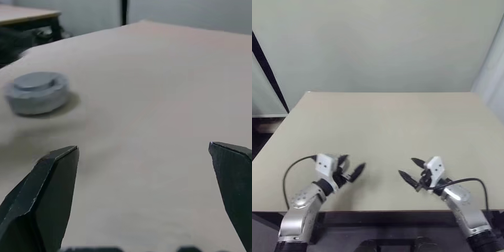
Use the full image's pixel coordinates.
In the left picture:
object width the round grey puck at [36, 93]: 8.6cm
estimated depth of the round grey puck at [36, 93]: 28.7cm
